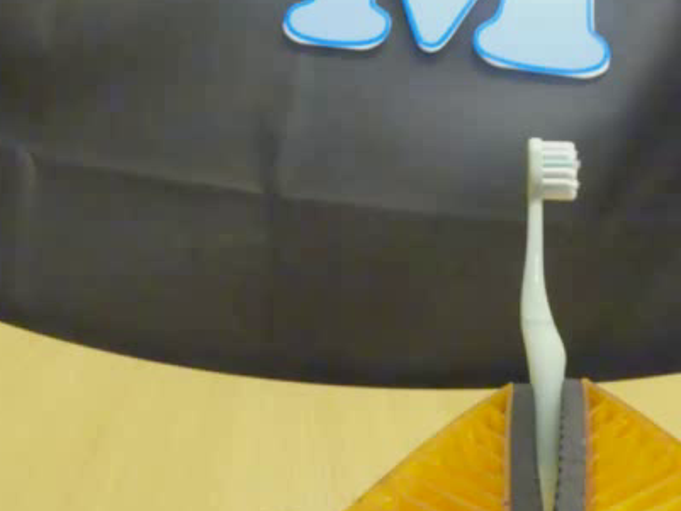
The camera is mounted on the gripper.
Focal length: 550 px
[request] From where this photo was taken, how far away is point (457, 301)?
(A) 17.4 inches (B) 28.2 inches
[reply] (B) 28.2 inches
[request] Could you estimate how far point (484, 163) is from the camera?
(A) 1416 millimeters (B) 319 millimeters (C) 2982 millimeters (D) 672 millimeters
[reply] (D) 672 millimeters
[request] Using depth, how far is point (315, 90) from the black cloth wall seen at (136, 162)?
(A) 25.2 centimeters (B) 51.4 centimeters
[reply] (A) 25.2 centimeters
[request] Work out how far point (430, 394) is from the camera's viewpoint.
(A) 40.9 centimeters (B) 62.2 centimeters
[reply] (B) 62.2 centimeters
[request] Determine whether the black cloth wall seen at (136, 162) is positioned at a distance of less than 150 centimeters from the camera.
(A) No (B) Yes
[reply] (B) Yes
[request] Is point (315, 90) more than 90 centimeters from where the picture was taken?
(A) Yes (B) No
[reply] (B) No
